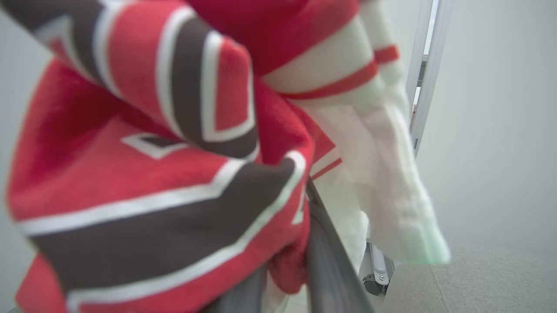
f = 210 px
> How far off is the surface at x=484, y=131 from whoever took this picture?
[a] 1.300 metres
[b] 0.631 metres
b
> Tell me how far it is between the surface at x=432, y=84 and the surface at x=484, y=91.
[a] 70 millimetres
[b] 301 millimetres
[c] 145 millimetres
c
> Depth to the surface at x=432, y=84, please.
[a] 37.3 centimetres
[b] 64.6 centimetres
b
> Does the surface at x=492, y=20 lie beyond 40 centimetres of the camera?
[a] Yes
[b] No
a
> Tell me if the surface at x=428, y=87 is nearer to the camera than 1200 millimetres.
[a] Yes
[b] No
a
